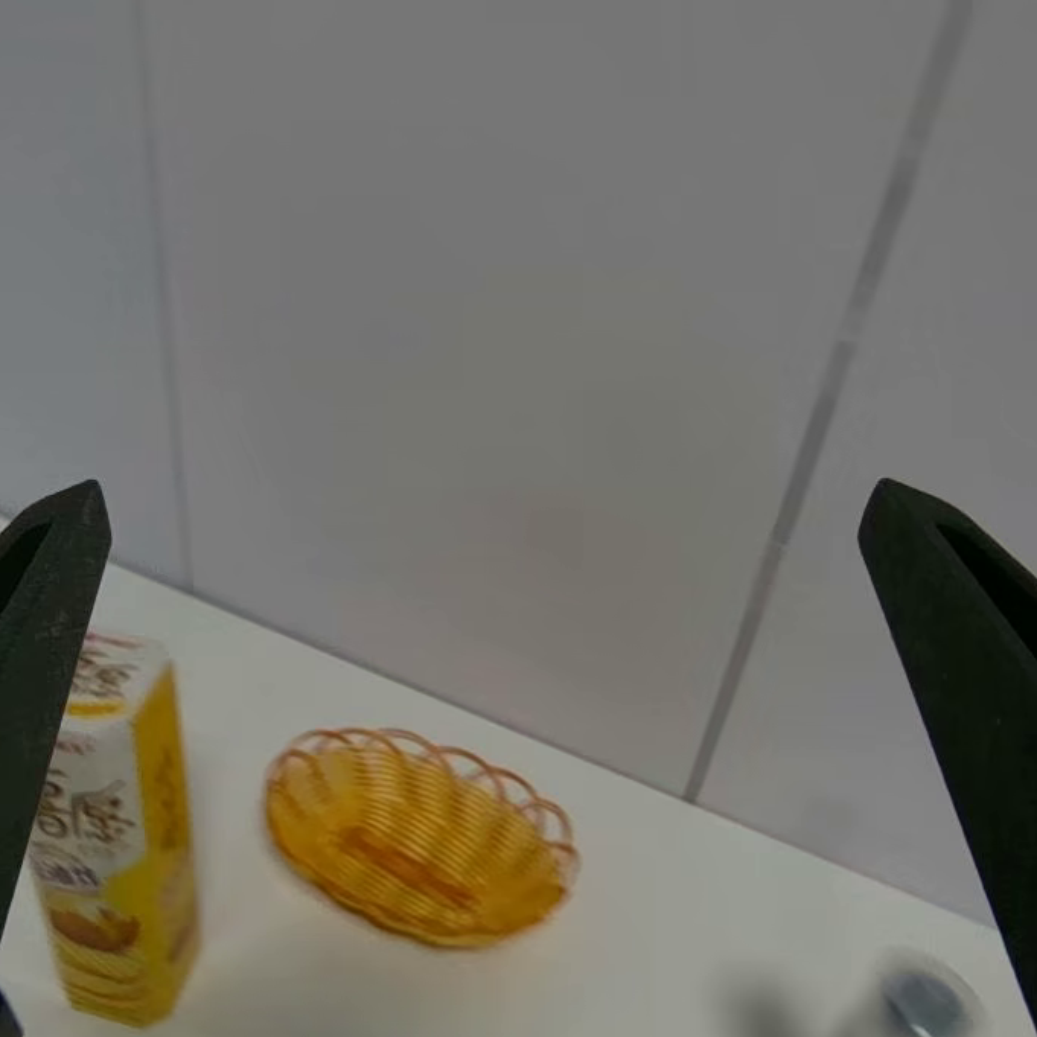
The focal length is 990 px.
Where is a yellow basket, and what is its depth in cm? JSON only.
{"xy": [411, 827], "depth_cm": 57.2}
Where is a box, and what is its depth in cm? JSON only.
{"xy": [114, 816], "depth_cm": 40.2}
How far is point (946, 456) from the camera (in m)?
0.451
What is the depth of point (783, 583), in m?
0.523
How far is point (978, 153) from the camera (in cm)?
38.7
